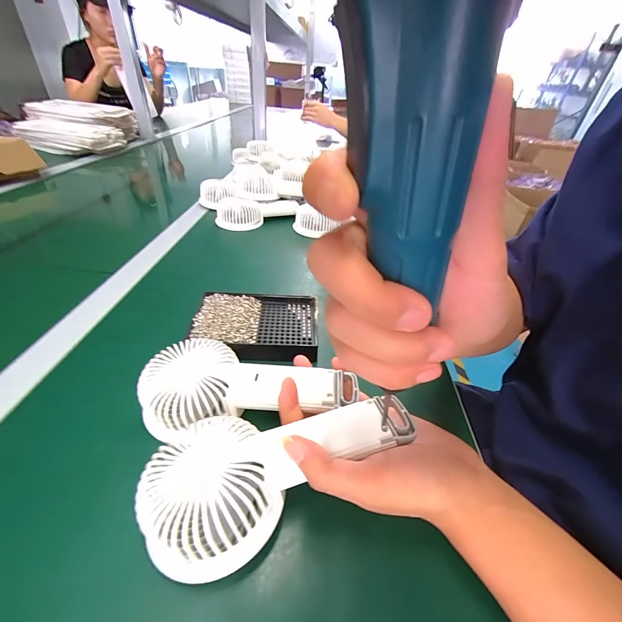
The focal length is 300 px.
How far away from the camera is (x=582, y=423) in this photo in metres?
0.249

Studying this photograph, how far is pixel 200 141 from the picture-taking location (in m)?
1.528

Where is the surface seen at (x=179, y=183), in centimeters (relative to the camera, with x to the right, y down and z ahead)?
(-72.9, -70.8, 165.8)

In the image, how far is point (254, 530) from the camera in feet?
0.583

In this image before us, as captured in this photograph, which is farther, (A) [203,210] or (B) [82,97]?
(B) [82,97]

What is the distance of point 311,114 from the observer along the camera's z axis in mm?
1168

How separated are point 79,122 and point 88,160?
8.86 inches

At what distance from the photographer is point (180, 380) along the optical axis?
24.9 cm

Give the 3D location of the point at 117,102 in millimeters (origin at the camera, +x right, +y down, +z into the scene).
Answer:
(-920, -989, 1418)

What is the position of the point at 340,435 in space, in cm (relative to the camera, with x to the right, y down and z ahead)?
(2.0, 8.3, 20.0)

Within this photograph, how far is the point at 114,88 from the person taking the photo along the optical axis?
1.316 metres

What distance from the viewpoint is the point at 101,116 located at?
0.950 meters

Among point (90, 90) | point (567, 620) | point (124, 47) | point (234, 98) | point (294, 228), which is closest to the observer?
point (567, 620)

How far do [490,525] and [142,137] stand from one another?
1.394m

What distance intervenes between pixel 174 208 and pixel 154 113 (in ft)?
1.635

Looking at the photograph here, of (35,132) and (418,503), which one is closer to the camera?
(418,503)

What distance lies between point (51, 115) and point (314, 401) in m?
1.280

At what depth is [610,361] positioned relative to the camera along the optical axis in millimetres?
220

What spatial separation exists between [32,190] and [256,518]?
2.897 feet

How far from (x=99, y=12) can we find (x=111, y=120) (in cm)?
53.8

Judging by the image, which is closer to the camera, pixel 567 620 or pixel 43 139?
pixel 567 620

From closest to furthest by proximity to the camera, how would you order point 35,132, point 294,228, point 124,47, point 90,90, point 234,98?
point 294,228, point 35,132, point 124,47, point 90,90, point 234,98

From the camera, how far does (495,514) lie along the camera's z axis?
0.173m
